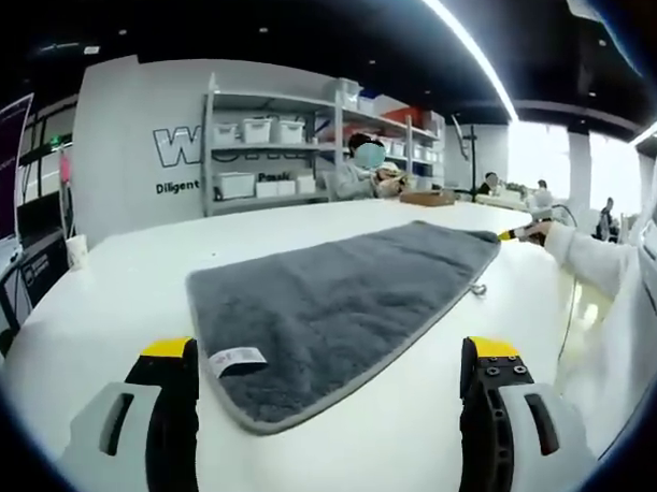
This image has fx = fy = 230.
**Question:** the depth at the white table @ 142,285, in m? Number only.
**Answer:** 0.31

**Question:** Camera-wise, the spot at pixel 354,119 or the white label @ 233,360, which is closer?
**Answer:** white label @ 233,360

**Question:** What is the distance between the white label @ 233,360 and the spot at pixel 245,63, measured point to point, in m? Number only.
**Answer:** 3.33

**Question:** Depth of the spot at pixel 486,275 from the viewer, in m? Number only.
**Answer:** 0.35

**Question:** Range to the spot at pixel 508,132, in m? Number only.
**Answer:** 3.96

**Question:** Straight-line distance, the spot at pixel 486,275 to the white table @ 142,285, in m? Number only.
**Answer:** 0.63

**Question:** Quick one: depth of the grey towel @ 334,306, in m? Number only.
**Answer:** 0.28

